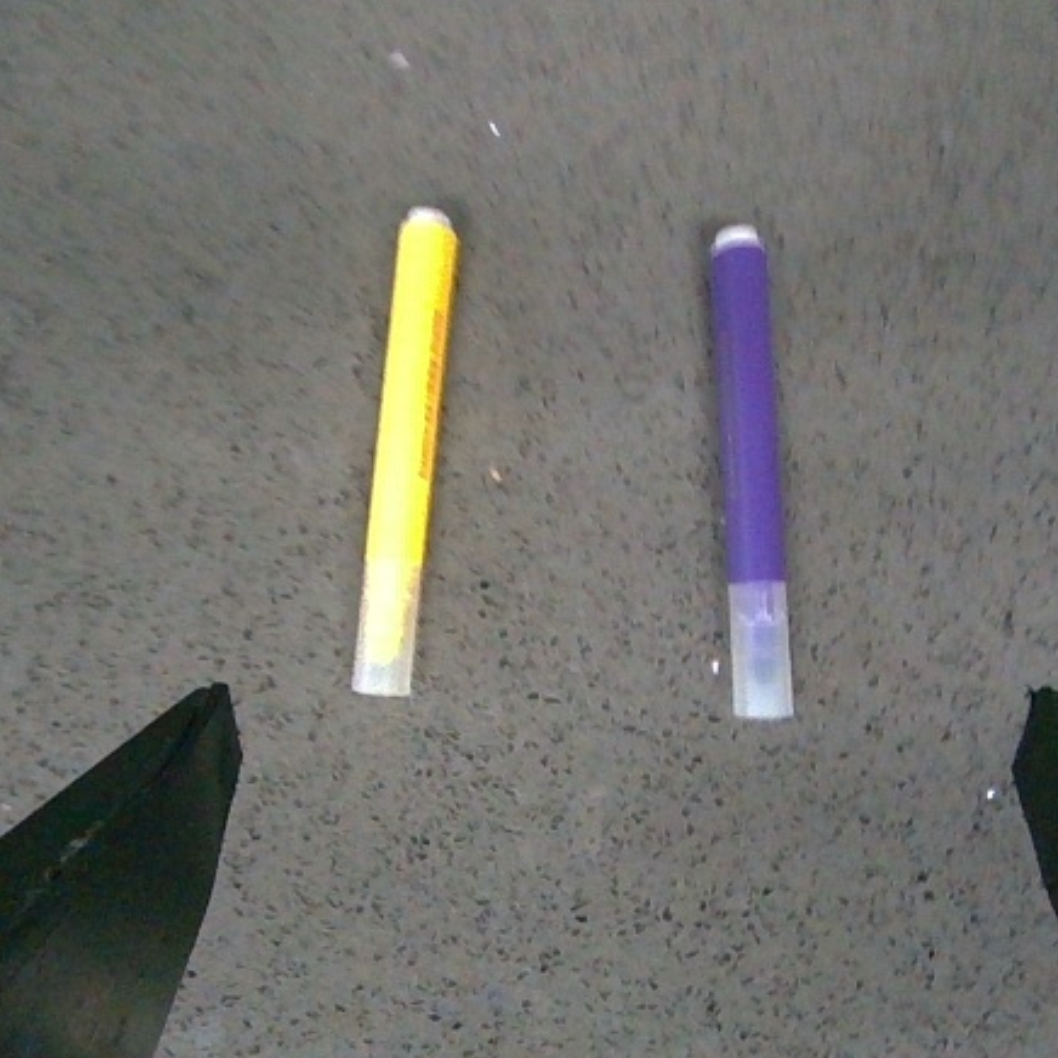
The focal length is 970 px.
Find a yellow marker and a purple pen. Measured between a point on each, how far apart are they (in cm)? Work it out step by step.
Yellow marker: pixel (425, 241), depth: about 25.5 cm
Purple pen: pixel (738, 268), depth: about 25.4 cm
Gap in the image plane: about 8.3 cm
Depth gap = 25.5 - 25.4 = 0.1 cm
Straight-line distance = sqrt(gap in the image plane^2 + depth gap^2) = sqrt(8.3^2 + 0.1^2) = 8.3 cm
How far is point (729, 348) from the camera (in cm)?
25.3
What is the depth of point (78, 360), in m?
0.265
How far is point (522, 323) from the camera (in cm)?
26.4
